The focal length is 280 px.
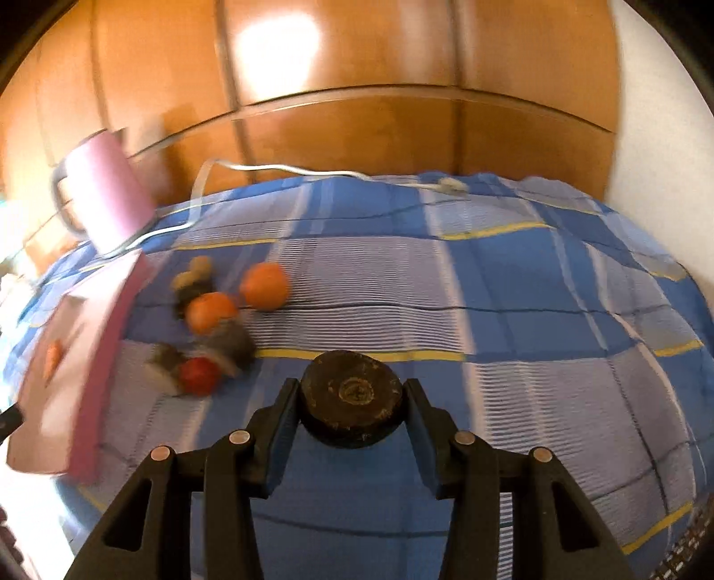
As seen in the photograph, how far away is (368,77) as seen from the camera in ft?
1.06

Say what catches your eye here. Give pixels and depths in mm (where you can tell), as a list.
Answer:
- pink-edged tray (95, 357)
- blue checked cloth (513, 312): 192 mm

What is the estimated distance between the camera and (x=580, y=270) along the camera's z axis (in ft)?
0.66

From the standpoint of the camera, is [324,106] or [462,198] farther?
[324,106]

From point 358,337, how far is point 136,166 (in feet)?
2.23

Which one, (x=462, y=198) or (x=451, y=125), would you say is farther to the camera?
(x=451, y=125)

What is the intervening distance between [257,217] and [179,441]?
308 mm

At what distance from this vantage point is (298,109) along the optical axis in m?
0.37

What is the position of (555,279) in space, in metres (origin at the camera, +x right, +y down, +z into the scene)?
(0.199, -0.031, 0.212)

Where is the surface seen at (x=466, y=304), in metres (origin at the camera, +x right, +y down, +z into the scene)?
(0.090, -0.006, 0.203)

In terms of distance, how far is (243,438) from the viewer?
72 millimetres

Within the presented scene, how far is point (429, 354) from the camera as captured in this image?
173 millimetres

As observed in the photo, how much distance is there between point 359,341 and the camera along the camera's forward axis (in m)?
0.19

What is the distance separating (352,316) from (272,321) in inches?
2.48

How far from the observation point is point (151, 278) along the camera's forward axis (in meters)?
0.28

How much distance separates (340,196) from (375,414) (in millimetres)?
318

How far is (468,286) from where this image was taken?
21.8cm

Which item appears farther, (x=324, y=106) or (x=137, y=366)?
(x=324, y=106)
